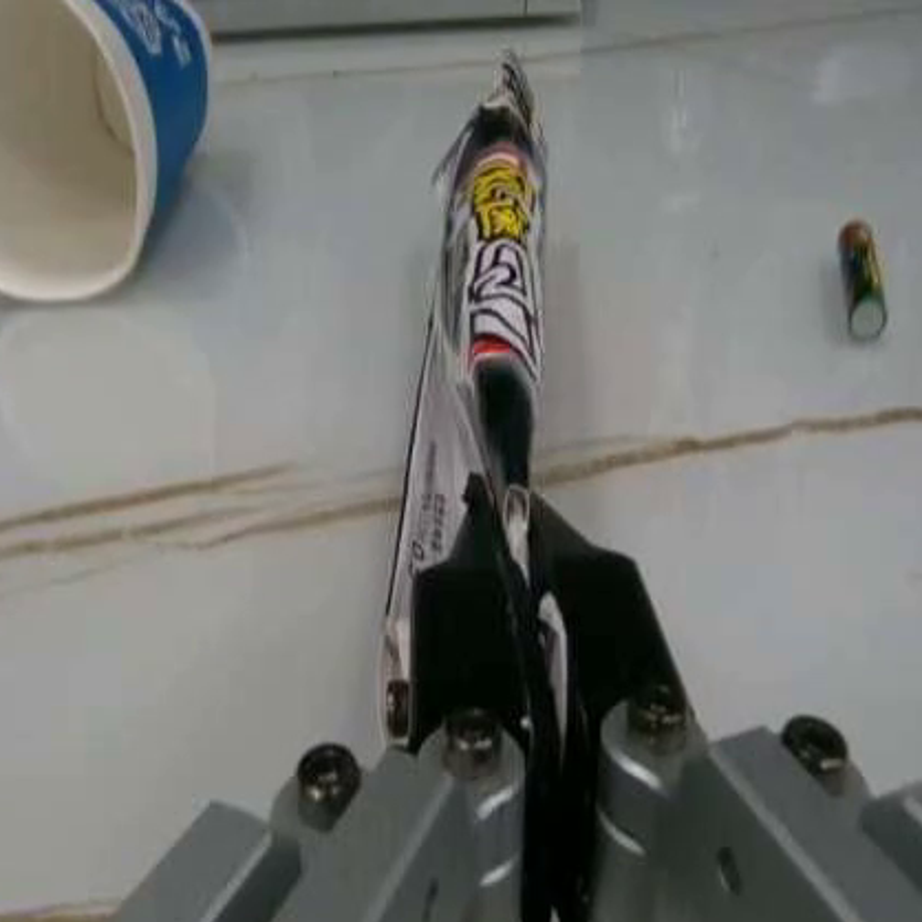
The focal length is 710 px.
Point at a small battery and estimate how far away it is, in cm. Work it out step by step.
Location: (863, 281)
Edge pixels: (854, 221), (870, 339)
Apparent size = √((870 - 854)² + (339 - 221)²) = 119 px
Physical size ≈ 3.6 cm
Distance = focal length · physical size / apparent size = 710 · 3.6 / 119 = 21.5 cm
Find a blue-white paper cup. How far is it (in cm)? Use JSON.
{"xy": [29, 76], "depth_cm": 26.4}
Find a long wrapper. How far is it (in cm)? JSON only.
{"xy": [479, 373], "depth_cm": 14.3}
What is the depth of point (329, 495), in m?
0.172
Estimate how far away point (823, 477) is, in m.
0.162
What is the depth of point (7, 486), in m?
0.185
